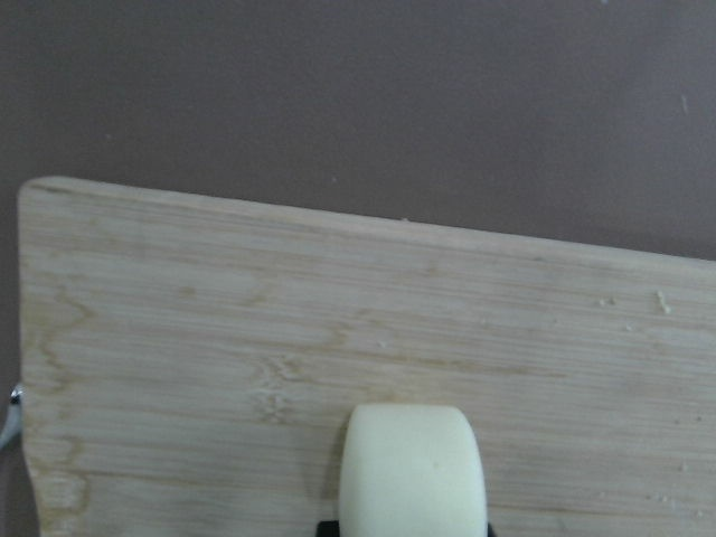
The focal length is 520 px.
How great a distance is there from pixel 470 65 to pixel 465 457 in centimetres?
11.1

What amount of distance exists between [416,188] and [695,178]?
0.091 metres

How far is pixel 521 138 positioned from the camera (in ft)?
0.523

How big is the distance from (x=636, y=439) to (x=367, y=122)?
0.131 metres

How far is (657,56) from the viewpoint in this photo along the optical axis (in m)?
0.157

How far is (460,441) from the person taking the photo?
0.136 metres

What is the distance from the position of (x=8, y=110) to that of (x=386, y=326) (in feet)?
0.408

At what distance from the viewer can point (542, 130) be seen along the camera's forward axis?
0.159m

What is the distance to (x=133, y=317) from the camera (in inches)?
5.66

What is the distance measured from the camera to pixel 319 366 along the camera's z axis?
0.151 m

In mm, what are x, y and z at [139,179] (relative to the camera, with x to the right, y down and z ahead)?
(-65, -26, 153)

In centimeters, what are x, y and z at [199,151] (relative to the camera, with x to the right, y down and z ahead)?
(-4.7, -3.4, 15.3)

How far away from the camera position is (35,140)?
0.149m

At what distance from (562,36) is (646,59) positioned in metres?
0.028

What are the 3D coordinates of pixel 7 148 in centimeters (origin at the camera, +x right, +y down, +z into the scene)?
(-10.2, -3.4, 14.9)

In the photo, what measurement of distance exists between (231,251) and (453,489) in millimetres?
84

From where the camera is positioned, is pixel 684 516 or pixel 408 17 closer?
pixel 408 17

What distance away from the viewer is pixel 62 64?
14.5 centimetres

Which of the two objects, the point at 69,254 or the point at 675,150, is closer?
the point at 69,254

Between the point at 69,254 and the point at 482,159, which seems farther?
the point at 482,159

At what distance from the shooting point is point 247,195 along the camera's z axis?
15.7 centimetres
